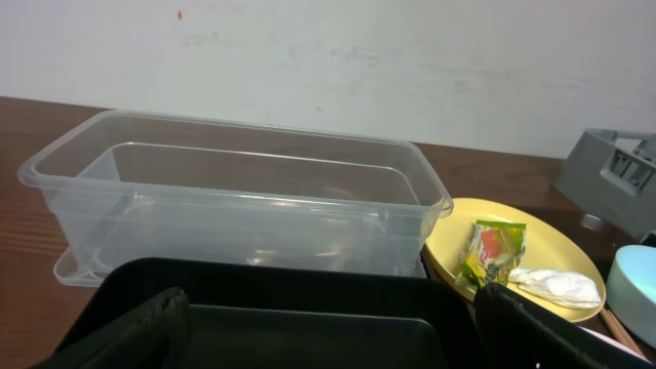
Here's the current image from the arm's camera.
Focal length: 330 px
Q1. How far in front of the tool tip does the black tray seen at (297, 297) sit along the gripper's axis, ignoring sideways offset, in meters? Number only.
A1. 0.134

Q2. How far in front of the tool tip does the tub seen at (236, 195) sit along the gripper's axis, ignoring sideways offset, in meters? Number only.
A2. 0.137

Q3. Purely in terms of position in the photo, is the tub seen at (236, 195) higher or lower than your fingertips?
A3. higher

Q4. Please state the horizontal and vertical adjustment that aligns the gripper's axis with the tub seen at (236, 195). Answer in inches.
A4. 2.6 left / 1.5 down

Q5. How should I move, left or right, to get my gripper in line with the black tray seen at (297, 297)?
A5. left

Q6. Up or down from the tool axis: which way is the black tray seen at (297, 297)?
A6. down

